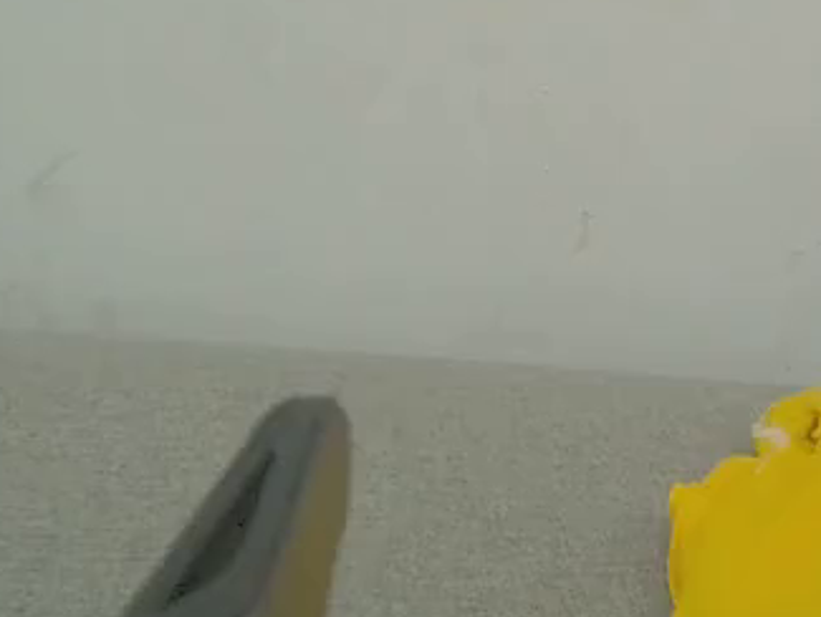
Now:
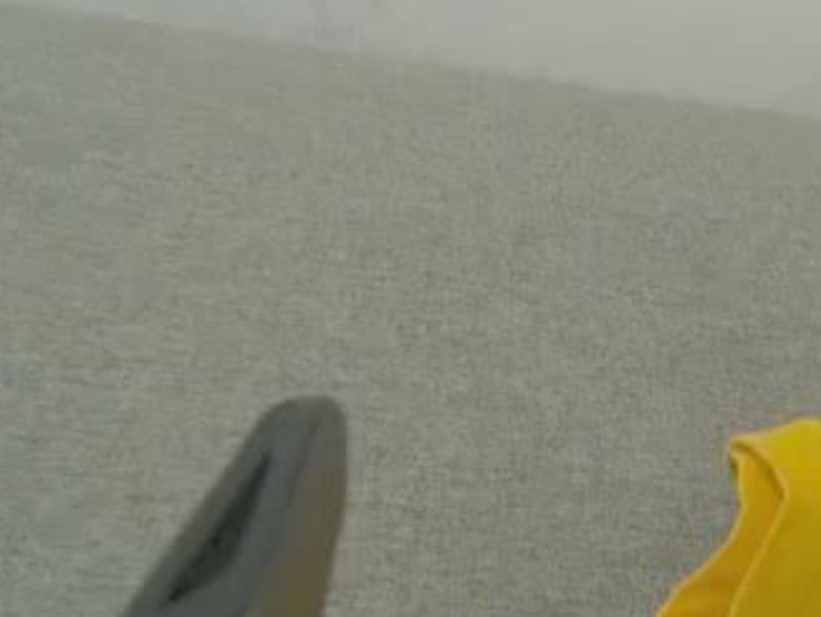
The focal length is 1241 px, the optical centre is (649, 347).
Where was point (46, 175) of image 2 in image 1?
out of view
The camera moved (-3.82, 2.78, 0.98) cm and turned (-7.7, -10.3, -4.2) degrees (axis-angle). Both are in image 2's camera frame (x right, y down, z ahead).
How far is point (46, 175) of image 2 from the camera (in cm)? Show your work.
Match in image 1: out of view, so can't triangulate
Depth: about 29.5 cm
